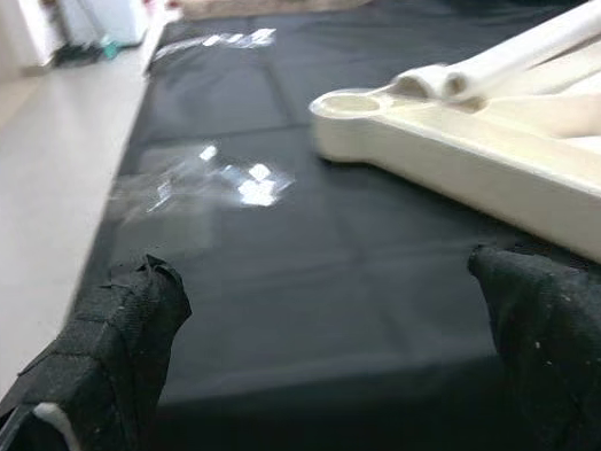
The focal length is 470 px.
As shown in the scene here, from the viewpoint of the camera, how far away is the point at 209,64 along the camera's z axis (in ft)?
2.011

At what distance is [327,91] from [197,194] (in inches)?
9.57

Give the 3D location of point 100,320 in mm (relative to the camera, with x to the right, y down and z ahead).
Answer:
(-31, 15, 73)

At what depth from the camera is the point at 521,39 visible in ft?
1.396

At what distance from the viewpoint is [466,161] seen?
300 mm

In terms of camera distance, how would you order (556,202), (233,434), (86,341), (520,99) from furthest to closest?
1. (520,99)
2. (556,202)
3. (233,434)
4. (86,341)

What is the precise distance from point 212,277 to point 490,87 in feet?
0.876

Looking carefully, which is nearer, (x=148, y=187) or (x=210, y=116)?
(x=148, y=187)

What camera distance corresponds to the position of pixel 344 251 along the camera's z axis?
27.1cm

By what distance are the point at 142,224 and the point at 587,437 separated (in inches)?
10.74

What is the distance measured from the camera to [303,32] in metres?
0.789

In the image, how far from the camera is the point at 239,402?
195 mm

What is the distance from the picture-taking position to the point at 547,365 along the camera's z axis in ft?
0.251

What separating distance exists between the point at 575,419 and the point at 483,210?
0.813 ft

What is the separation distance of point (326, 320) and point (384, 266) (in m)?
0.053

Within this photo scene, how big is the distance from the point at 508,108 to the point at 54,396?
1.213 feet

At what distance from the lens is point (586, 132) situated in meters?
0.372

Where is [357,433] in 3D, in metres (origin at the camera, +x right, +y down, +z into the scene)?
(0.025, 0.091, 0.205)

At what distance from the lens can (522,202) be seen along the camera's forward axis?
0.915 ft

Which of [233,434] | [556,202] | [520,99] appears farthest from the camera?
[520,99]

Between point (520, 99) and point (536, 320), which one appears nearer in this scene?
point (536, 320)

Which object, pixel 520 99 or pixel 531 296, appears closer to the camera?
pixel 531 296

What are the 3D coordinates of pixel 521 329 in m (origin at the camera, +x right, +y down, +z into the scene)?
(0.040, 0.019, 0.085)
